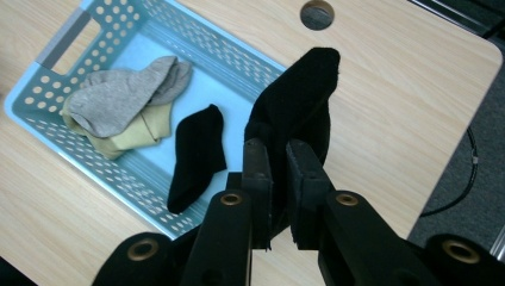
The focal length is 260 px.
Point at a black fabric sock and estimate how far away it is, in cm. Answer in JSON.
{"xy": [199, 134], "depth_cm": 32.4}
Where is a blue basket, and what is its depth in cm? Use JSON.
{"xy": [151, 29], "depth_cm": 37.3}
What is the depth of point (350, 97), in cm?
35.1
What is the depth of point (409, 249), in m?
0.05
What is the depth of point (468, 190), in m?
0.95
